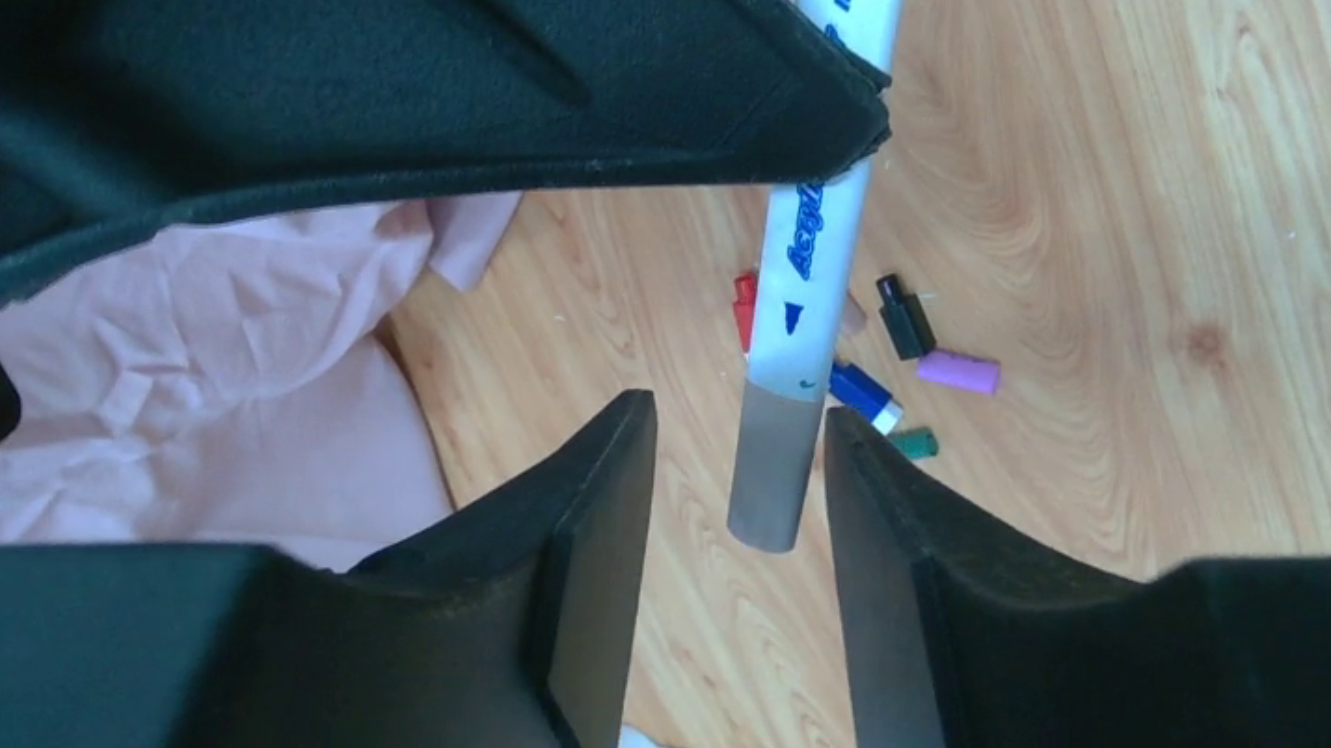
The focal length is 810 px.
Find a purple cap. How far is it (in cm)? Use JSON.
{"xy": [954, 369], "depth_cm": 31.1}
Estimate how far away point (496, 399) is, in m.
0.497
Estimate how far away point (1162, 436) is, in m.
0.287
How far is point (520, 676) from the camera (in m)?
0.062
